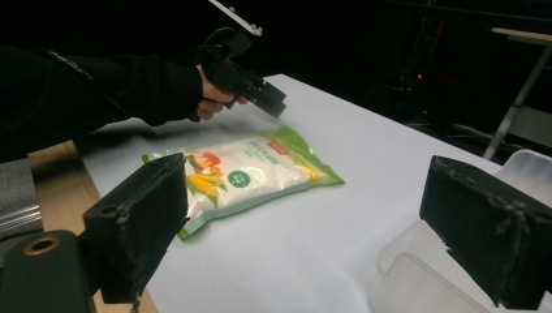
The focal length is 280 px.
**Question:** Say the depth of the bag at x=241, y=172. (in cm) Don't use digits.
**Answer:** Thirty-three centimetres.

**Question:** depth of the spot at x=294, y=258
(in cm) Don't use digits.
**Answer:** Twenty-seven centimetres.

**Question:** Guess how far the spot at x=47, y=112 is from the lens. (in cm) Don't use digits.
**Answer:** Thirty centimetres.

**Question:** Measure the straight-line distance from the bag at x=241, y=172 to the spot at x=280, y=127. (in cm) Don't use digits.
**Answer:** Seventeen centimetres.

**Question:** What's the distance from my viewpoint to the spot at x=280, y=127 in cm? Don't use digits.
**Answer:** Forty-eight centimetres.

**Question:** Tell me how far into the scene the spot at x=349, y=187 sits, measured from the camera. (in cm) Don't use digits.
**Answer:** Thirty-seven centimetres.

